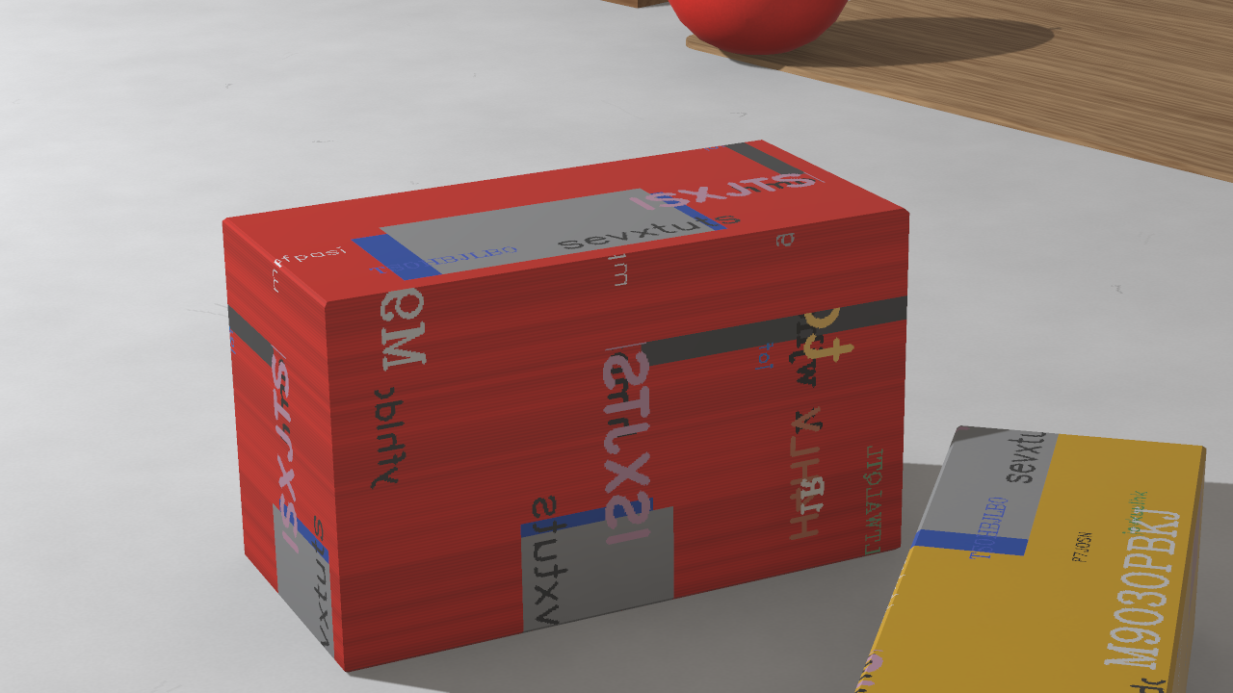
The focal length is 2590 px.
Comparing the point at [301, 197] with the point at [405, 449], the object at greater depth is the point at [301, 197].
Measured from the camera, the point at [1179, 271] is 71.1 centimetres away.
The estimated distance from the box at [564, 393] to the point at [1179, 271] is 27.4 centimetres.
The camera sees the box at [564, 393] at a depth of 49.3 centimetres.
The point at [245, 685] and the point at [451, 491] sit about 5.3 centimetres from each other.
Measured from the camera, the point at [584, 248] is 49.4 centimetres away.
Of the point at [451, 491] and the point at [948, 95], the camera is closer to the point at [451, 491].
